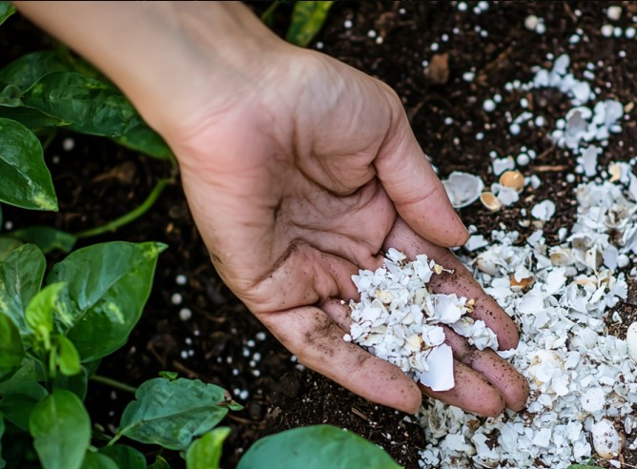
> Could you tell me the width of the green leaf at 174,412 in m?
approx. 0.037 metres
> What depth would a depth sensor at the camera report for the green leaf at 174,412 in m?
approx. 0.593 metres
